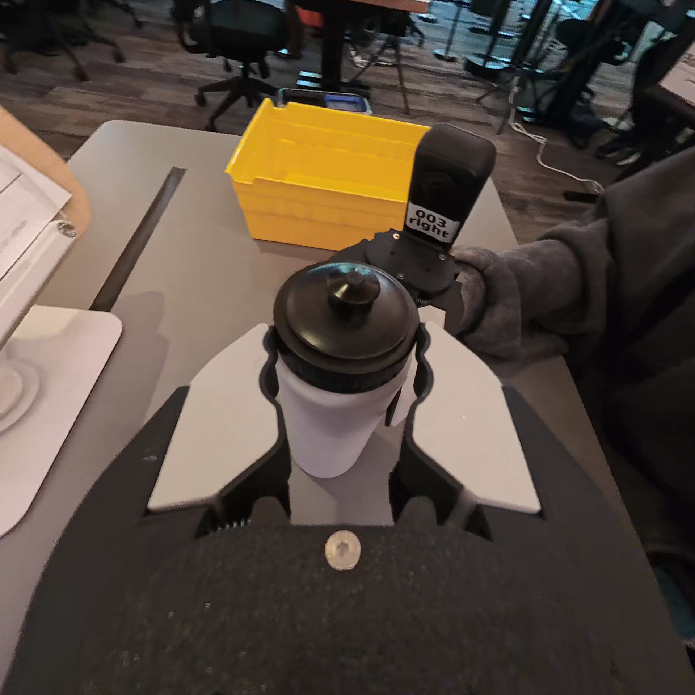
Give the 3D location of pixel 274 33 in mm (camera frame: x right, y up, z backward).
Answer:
(-375, 1615, -1498)

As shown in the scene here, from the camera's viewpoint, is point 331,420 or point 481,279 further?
point 481,279

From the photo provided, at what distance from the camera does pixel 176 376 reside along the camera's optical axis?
1.037 ft

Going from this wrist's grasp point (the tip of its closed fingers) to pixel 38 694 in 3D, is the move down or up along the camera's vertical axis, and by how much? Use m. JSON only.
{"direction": "down", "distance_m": 0.055}

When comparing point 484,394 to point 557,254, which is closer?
point 484,394

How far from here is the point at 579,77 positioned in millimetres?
2134

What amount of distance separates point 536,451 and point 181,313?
386 millimetres

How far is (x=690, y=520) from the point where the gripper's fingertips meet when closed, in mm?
462

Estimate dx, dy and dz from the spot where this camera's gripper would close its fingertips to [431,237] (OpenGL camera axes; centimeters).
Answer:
(6.8, 7.8, -9.0)

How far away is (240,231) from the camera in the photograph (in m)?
0.441

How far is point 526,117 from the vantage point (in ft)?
7.961

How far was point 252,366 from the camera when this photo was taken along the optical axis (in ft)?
0.319

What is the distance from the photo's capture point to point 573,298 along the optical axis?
37.1 centimetres

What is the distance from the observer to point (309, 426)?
156 mm

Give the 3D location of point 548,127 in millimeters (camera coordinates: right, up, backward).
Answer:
(1675, 1829, -2429)

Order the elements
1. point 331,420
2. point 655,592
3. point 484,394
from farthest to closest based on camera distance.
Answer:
point 331,420 → point 484,394 → point 655,592

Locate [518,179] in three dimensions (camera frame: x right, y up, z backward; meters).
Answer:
(1.144, 1.120, -1.946)

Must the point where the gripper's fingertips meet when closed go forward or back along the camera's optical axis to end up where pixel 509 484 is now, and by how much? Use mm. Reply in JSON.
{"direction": "back", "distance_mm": 80}

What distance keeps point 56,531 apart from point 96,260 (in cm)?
31.5

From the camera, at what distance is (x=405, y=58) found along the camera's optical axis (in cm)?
284.6

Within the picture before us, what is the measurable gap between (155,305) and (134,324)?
0.106ft

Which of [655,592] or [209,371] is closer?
[655,592]

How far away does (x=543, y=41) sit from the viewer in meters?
2.141

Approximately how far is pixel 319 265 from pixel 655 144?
2449mm

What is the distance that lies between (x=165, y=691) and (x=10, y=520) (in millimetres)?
334

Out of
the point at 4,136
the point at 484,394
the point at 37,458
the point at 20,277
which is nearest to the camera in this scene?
the point at 484,394

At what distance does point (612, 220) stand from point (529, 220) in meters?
1.644
